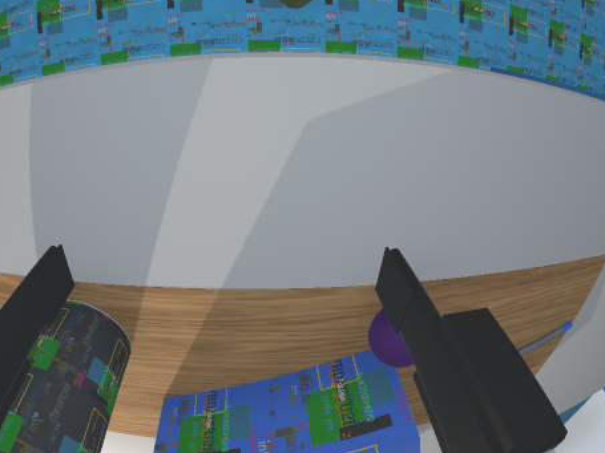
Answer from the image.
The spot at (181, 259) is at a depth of 16.8cm.
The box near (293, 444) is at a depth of 17.8cm.
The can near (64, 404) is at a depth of 11.7cm.
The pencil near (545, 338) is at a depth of 26.3cm.
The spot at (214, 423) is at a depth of 20.4cm.
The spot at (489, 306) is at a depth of 22.3cm.
